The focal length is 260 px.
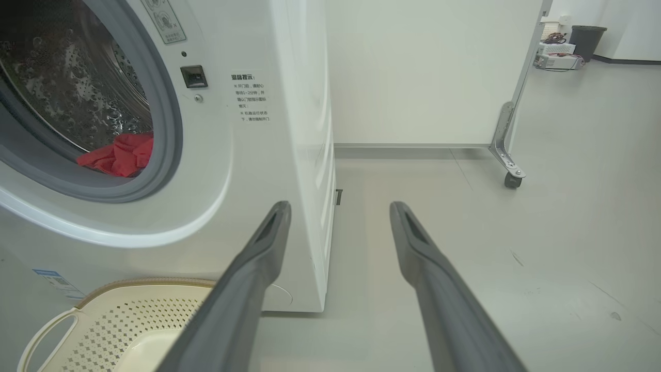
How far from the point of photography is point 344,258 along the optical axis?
0.648 m

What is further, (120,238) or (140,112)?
(140,112)

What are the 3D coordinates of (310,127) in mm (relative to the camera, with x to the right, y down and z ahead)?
(-29, -113, 372)

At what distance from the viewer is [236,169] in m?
0.300

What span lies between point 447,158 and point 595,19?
310.5cm

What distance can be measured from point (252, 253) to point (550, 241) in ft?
2.736

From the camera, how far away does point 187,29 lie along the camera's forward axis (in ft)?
0.753

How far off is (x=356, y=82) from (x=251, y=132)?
2.153 ft

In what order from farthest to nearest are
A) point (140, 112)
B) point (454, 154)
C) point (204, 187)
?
point (454, 154) → point (140, 112) → point (204, 187)

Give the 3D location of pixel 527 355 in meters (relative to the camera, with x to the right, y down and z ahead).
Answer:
(0.362, 0.278, 0.441)

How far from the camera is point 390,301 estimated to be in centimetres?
54.5

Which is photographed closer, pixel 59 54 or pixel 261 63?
pixel 261 63

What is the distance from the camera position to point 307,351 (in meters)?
0.476

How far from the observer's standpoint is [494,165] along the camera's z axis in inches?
37.36

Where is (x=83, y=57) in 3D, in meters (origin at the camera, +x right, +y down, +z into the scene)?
(-0.568, -0.337, 0.549)

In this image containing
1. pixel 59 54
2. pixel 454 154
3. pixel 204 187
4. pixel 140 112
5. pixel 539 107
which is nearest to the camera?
pixel 204 187

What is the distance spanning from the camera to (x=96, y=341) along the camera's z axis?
42.7 centimetres

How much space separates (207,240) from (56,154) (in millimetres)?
286

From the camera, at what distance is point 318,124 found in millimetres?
448

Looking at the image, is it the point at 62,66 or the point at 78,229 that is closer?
the point at 78,229

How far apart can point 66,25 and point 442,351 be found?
853mm

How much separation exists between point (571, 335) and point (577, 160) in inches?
31.76

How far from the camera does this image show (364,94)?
33.05 inches
